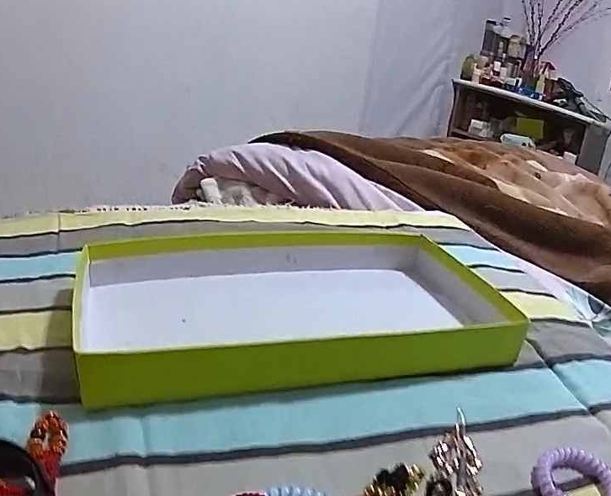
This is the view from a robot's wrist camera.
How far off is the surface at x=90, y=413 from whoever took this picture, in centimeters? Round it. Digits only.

23

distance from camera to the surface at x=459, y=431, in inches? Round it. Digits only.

10

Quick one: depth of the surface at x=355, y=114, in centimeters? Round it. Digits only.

202

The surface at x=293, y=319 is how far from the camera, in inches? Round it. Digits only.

13

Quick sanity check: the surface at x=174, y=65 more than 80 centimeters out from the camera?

yes

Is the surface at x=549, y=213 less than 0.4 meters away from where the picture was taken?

no

